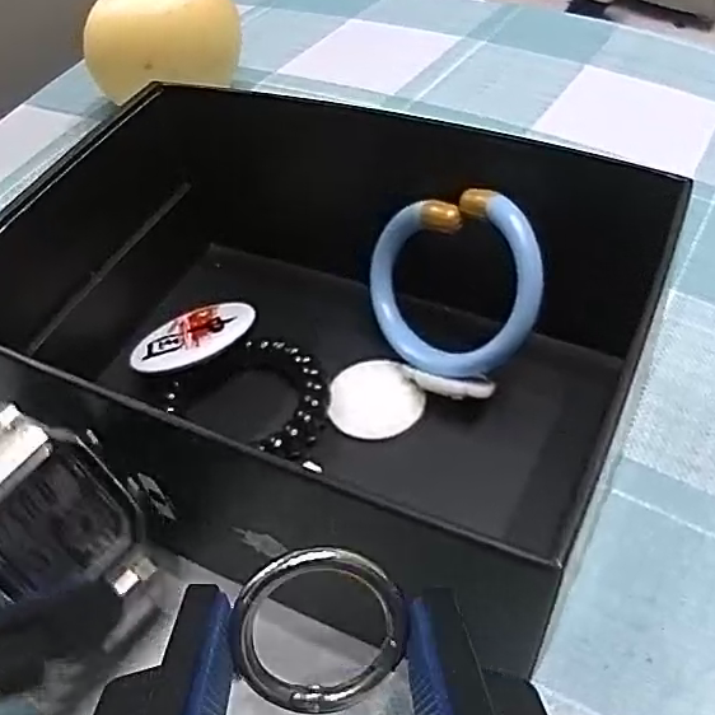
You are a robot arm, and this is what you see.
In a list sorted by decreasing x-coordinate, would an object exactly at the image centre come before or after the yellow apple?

Before.

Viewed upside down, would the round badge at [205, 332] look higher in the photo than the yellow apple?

Yes.

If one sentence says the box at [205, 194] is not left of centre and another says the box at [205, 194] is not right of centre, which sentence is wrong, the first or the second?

The first.

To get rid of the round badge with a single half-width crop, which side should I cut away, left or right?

Left.

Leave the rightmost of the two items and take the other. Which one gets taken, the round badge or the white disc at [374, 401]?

The round badge.

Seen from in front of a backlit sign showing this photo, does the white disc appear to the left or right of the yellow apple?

Right.

